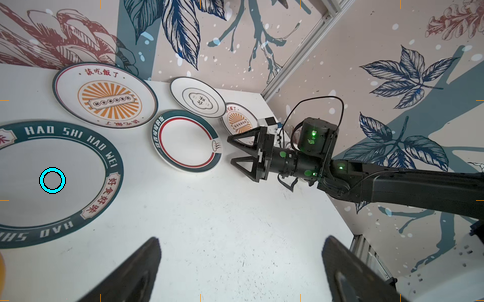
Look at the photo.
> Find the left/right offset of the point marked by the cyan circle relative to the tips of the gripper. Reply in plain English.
Roughly 278 mm left for the point marked by the cyan circle.
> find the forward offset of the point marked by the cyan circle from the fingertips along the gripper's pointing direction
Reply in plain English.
It's 147 mm.
